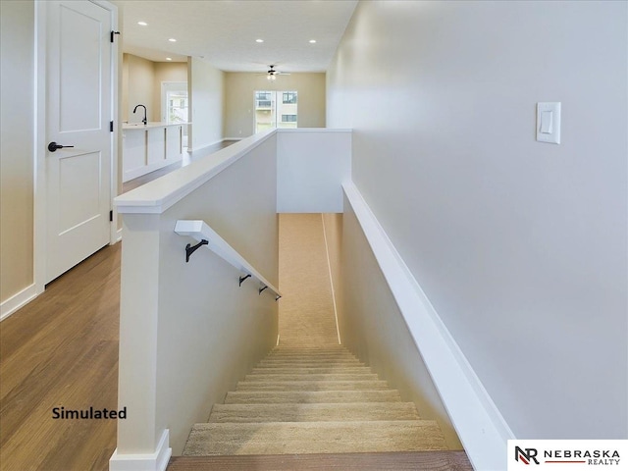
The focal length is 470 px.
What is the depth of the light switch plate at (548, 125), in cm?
120.2
